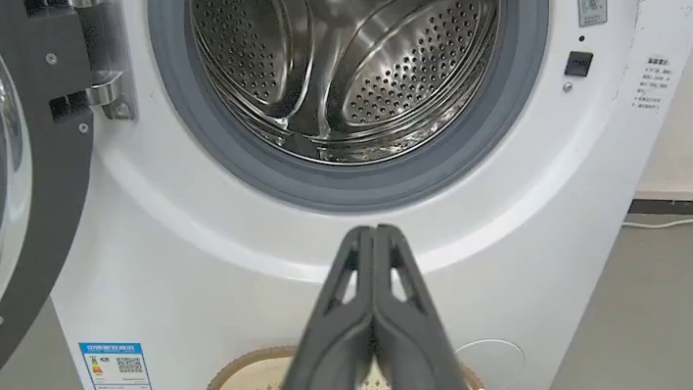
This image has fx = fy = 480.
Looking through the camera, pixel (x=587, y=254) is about 50.8cm away.
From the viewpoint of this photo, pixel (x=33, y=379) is 67.3cm away.
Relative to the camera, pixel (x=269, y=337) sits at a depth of 55.0cm.
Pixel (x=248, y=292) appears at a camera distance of 51.7cm.
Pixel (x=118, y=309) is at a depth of 52.2cm.
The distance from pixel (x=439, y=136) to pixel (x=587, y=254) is 21.3cm.
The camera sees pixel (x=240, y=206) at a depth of 48.8cm.
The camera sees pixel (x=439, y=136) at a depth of 49.5cm.
